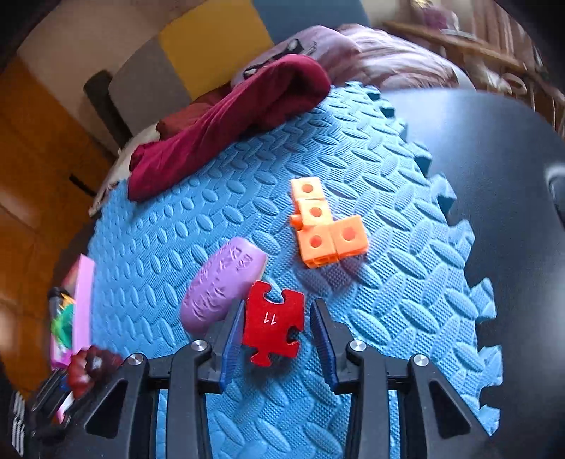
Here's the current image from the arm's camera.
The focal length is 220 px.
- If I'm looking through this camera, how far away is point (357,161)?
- 16.4 cm
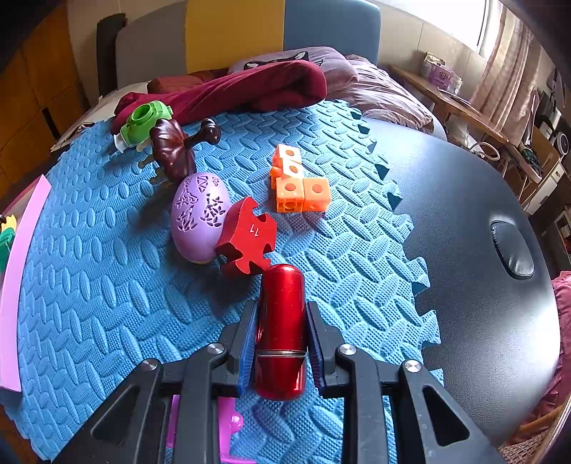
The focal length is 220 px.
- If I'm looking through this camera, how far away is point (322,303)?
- 13.1 cm
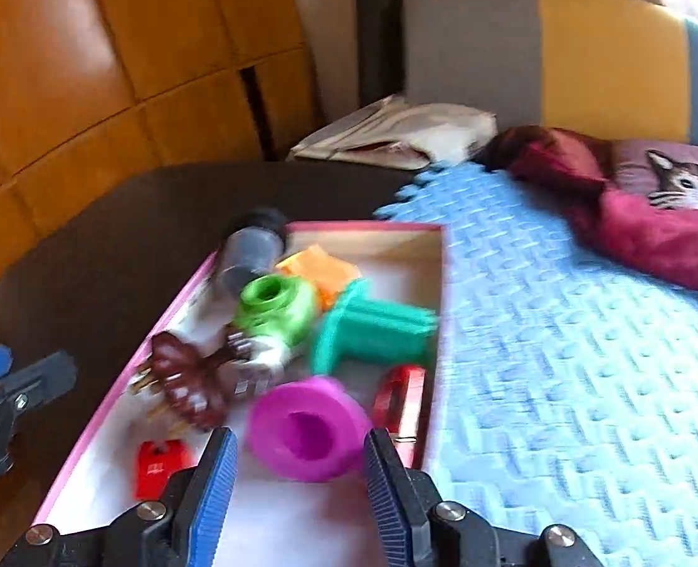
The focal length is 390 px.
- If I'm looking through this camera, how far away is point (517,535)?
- 7.0 cm
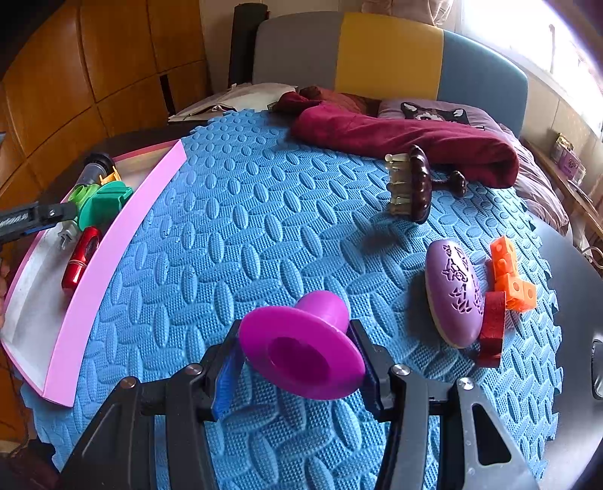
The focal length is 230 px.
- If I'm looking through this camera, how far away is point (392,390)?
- 6.8 cm
